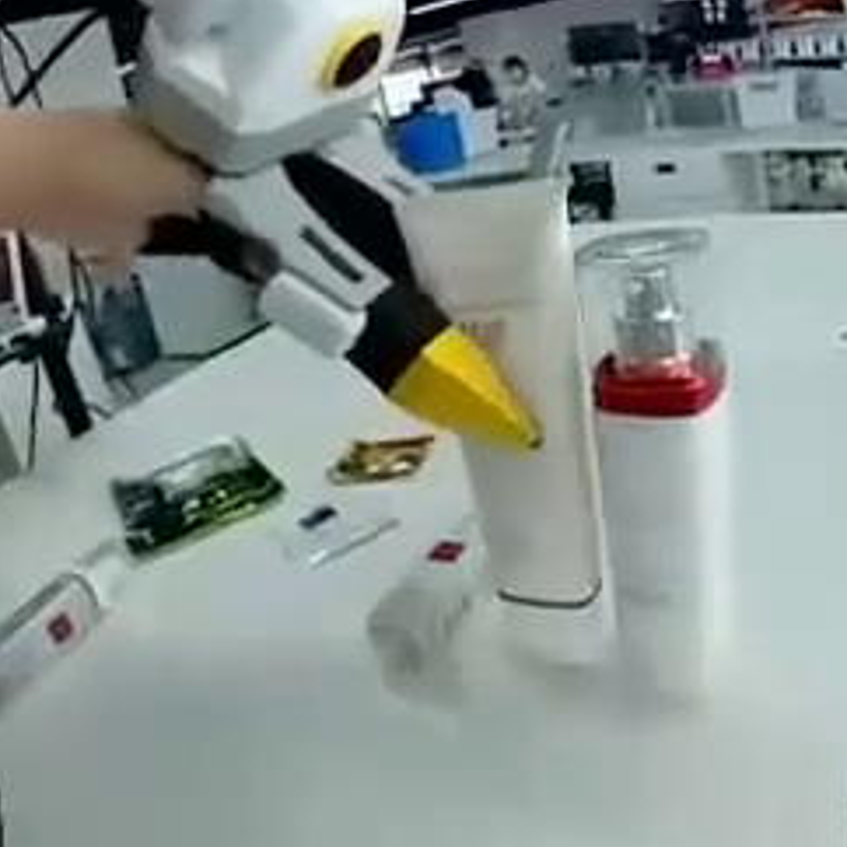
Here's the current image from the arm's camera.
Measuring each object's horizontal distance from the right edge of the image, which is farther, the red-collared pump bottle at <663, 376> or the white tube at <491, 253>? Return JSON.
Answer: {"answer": "the white tube"}
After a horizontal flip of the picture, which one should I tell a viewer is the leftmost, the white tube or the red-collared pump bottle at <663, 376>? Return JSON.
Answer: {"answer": "the red-collared pump bottle"}
